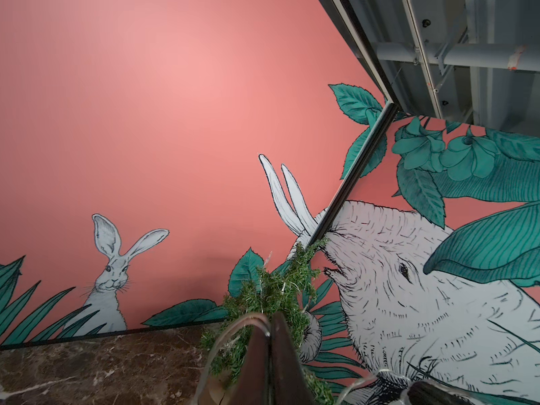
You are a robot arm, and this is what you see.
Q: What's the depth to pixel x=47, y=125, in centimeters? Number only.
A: 36.8
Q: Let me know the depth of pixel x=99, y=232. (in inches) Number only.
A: 19.2
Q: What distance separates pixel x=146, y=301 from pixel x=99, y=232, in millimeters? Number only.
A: 243
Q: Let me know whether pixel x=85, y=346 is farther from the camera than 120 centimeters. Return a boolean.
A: false
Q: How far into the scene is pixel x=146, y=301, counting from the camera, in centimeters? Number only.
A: 63.2
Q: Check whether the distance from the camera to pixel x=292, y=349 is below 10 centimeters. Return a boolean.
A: true
